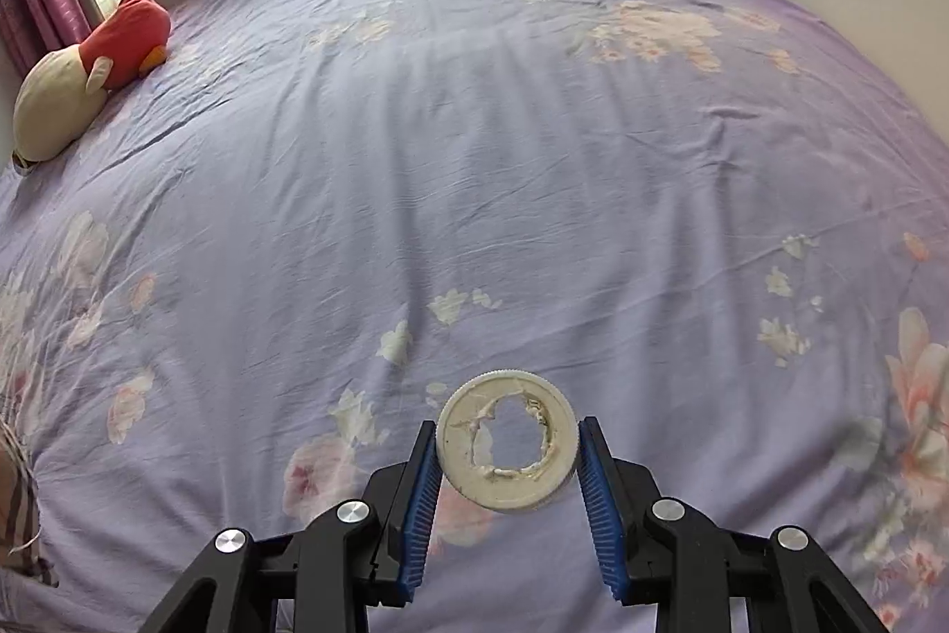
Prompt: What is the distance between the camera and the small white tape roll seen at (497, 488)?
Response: 10.6 centimeters

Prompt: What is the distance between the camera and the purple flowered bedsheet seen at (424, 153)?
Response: 35.3 centimeters

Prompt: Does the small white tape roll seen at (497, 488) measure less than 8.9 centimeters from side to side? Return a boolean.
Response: True

